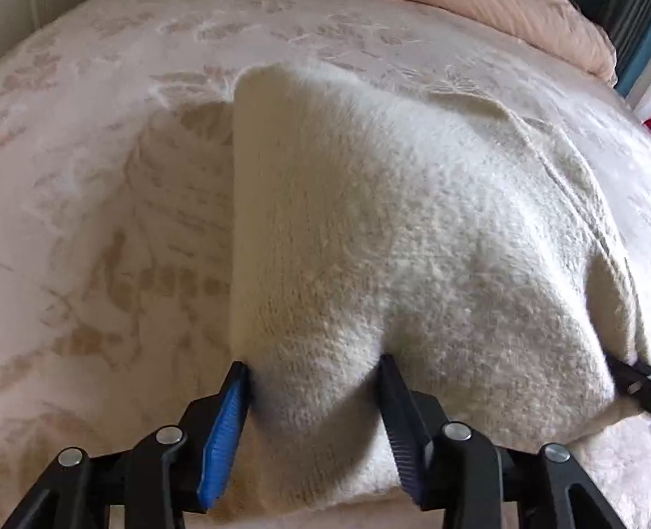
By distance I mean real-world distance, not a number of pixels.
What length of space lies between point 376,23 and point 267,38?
235 millimetres

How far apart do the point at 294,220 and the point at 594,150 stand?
526 mm

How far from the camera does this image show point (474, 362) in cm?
11.6

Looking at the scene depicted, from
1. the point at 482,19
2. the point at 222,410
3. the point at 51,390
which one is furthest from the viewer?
the point at 482,19

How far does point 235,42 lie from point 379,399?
367mm

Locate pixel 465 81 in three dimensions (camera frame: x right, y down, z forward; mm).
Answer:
(179, -232, 374)

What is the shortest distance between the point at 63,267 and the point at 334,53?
335 mm

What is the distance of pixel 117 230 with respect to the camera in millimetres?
159

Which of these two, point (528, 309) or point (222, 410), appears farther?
point (528, 309)

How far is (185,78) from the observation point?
9.95 inches

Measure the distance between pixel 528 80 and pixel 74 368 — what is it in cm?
71.8

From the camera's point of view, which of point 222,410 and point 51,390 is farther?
point 51,390

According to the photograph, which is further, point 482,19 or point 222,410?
point 482,19

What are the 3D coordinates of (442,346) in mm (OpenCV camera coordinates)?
(42, 29, 116)

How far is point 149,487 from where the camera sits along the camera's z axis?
0.052 meters

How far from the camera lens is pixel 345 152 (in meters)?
0.138

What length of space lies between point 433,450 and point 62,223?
0.201 m

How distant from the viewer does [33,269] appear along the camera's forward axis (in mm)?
134

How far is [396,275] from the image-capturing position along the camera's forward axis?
4.59 inches

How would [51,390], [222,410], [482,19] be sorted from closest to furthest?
[222,410] → [51,390] → [482,19]

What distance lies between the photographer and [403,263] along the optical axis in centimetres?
11.8

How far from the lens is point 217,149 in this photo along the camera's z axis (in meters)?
0.206

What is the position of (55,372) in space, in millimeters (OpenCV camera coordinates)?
(-116, 46, 112)
